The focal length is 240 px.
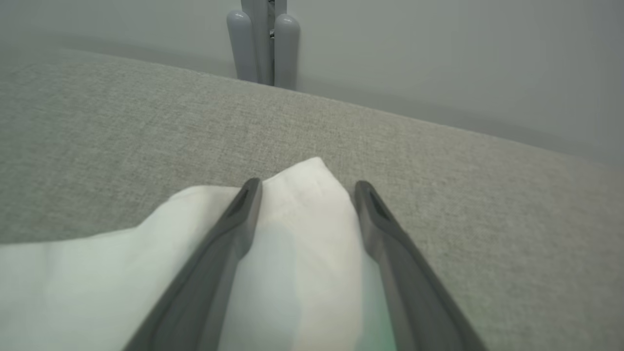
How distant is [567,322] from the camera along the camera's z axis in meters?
0.101

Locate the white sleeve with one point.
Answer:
(97,272)

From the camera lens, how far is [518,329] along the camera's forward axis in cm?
9.7

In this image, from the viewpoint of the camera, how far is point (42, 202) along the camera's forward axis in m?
0.093

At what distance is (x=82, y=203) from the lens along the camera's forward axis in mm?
90
